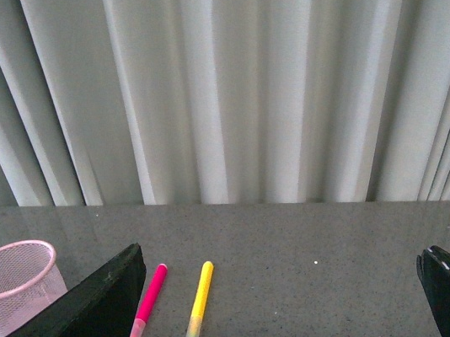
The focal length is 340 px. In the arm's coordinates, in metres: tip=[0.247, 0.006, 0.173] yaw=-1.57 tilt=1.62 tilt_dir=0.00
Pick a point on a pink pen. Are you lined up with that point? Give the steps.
Pink pen: at (144, 311)
Going straight down, the gripper lands: below the image
Error right in the image ≈ -0.148 m
Error up in the image ≈ 0.222 m
Image right, in the arm's axes = (cos(yaw), sin(yaw)) = (cos(-1.57), sin(-1.57)) = (0.001, -1.000)
Image up, in the arm's axes = (-sin(yaw), cos(yaw)) = (1.000, 0.001)
Move = error right × image right + error up × image up = -0.148 × (0.001, -1.000) + 0.222 × (1.000, 0.001) = (0.222, 0.148) m
New position = tip + move = (0.247, 0.006) + (0.222, 0.148) = (0.469, 0.154) m
Length of the move = √(0.222² + 0.148²) = 0.267 m
Lined up (within 0.02 m)? 0.267 ≥ 0.02, so no
